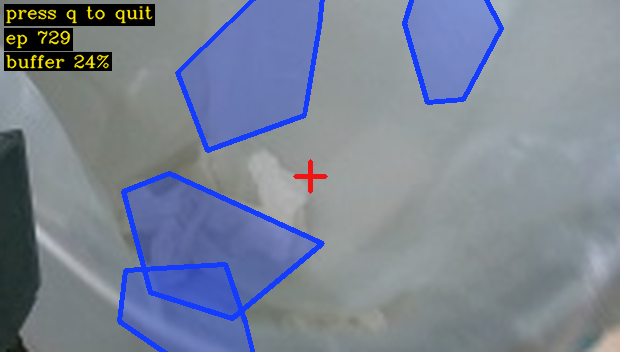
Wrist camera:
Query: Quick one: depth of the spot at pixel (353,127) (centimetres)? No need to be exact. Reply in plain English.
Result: The spot at pixel (353,127) has a depth from the camera of 35 cm.
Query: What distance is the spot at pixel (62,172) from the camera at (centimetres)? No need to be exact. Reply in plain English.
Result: The spot at pixel (62,172) has a depth from the camera of 14 cm.
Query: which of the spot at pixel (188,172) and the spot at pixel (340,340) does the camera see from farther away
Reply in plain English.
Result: Of the two, the spot at pixel (188,172) and the spot at pixel (340,340), the farther is the spot at pixel (188,172).
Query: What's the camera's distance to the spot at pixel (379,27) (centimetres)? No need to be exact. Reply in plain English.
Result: The depth of the spot at pixel (379,27) is 30 cm.
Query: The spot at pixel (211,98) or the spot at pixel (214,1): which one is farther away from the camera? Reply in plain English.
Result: Of the spot at pixel (211,98) and the spot at pixel (214,1), the one sitting further away is the spot at pixel (211,98).
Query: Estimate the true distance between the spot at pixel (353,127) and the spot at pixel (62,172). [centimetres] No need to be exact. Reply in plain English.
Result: A string stretched from the spot at pixel (353,127) to the spot at pixel (62,172) would measure 22 cm.
